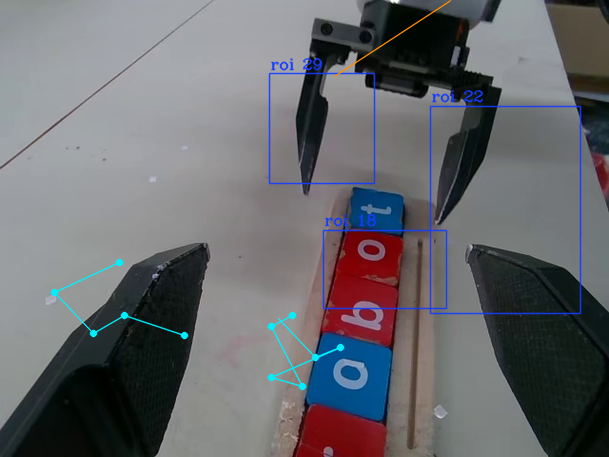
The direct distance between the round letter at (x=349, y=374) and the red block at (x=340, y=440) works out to 2.5 cm.
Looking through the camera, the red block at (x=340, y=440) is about 13.8 cm away.
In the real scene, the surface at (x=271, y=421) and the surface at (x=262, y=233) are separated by 10.0 cm, point to point.
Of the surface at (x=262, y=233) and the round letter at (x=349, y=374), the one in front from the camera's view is the round letter at (x=349, y=374).
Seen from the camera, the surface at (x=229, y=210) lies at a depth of 22.6 cm.
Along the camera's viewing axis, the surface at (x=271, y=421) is 15.2 cm out.
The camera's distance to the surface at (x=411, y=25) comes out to 16.5 cm.
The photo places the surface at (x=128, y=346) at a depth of 6.2 cm.
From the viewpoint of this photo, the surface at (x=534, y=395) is 7.5 cm away.
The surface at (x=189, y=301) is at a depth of 8.8 cm.
